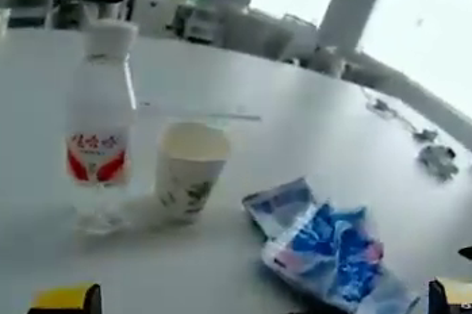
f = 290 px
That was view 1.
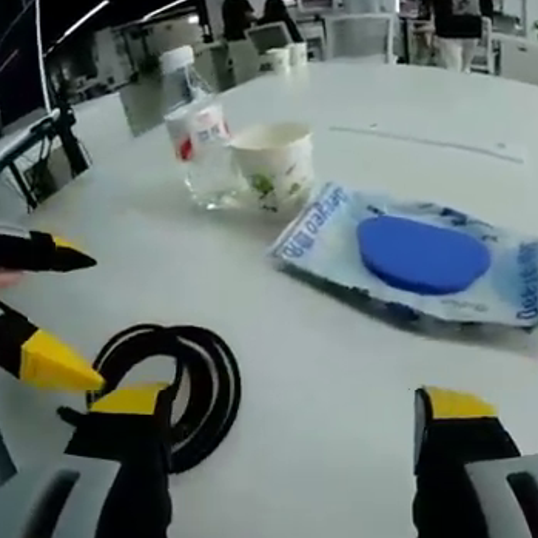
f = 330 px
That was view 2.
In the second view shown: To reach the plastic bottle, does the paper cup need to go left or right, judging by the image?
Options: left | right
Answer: left
